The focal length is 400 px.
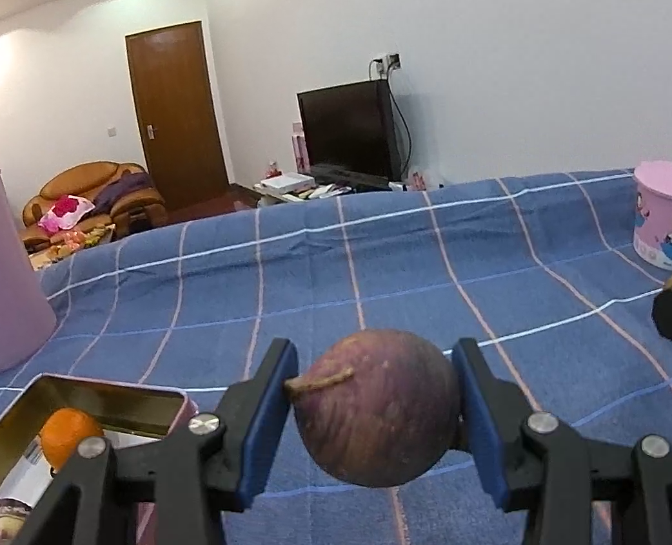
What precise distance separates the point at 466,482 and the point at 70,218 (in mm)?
3453

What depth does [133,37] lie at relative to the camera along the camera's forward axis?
128.45 inches

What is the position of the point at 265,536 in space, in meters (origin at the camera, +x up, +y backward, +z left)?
(-0.126, -0.155, 0.036)

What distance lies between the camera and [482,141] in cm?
130.1

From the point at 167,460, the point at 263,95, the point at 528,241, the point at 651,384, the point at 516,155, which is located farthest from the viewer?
the point at 263,95

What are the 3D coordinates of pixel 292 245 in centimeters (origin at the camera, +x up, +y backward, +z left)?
(2.6, -38.6, 4.3)

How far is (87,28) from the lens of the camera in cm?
294.5

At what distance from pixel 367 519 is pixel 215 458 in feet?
0.40

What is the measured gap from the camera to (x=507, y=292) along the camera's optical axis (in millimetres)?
308

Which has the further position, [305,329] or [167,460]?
[305,329]

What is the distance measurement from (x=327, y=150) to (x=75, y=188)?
2690mm

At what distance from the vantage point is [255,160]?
11.588 feet

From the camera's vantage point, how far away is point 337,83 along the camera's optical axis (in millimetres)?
1963

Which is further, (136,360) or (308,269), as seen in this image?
(308,269)

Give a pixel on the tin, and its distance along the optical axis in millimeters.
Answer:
[82, 388], 217 millimeters

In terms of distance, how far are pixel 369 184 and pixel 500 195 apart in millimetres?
1385

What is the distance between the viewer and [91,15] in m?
2.92

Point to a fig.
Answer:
[378,407]

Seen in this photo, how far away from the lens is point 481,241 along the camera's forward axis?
364mm
